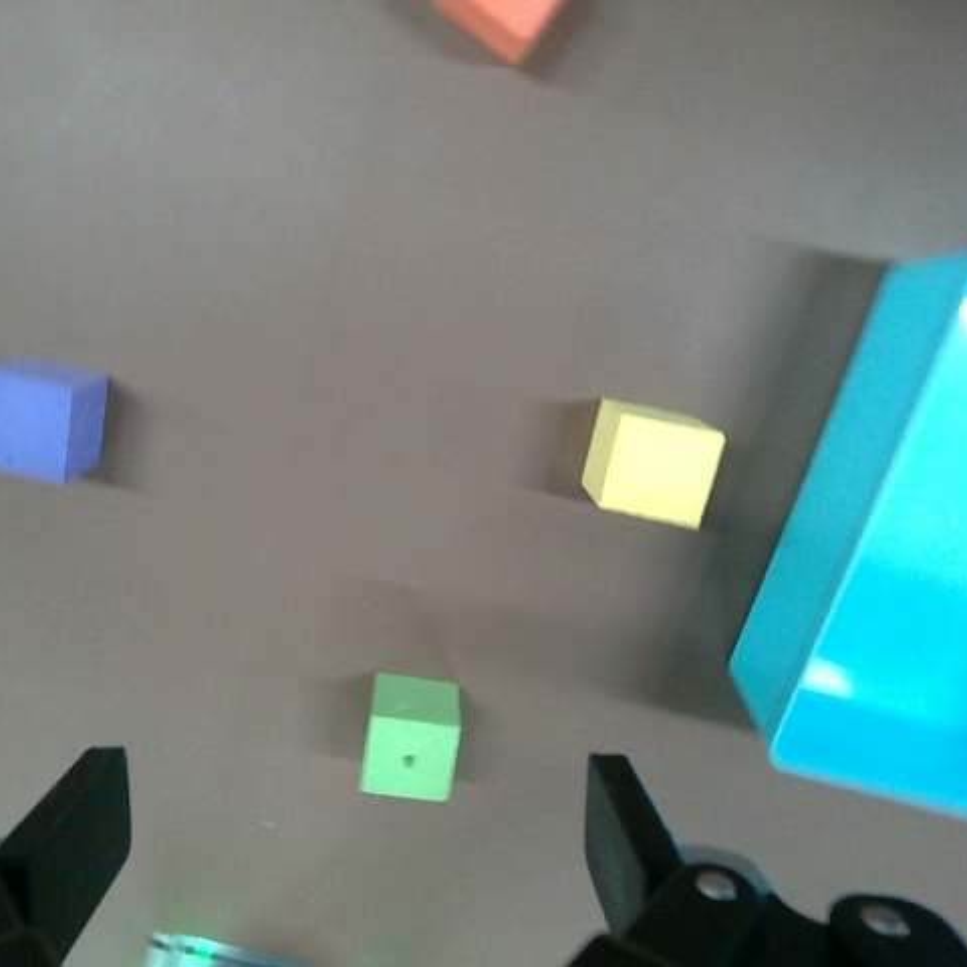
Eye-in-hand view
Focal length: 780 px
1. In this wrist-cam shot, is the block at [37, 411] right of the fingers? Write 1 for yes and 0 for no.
0
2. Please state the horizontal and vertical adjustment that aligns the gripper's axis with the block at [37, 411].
21.4 centimetres left / 6.9 centimetres up
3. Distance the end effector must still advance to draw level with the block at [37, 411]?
about 31.5 centimetres
